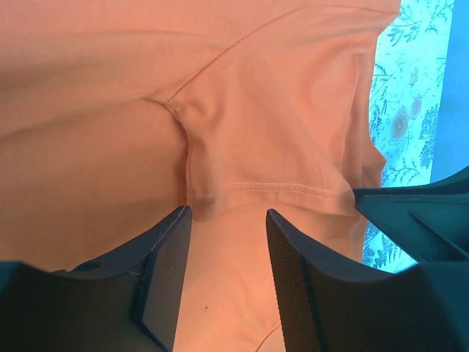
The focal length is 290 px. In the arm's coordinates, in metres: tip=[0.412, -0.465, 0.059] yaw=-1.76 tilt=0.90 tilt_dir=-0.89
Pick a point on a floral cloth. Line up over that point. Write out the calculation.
Floral cloth: at (412, 45)
Spot straight below the gripper: (203, 203)
Gap right in the picture: about 0.272 m
Gap up in the picture: about 0.120 m
Picture right, in the arm's axes = (cos(yaw), sin(yaw)) = (cos(-1.76), sin(-1.76)) = (-0.188, -0.982)
Picture up, in the arm's axes = (-sin(yaw), cos(yaw)) = (0.982, -0.188)
Move = gap right * picture right + gap up * picture up = 0.272 * (-0.188, -0.982) + 0.120 * (0.982, -0.188) = (0.067, -0.290) m
Goal = tip + move = (0.412, -0.465) + (0.067, -0.290) = (0.479, -0.755) m
Distance to move = sqrt(0.067^2 + (-0.290)^2) = 0.298 m
Already lined up (within 0.02 m)? 0.298 >= 0.02, so no
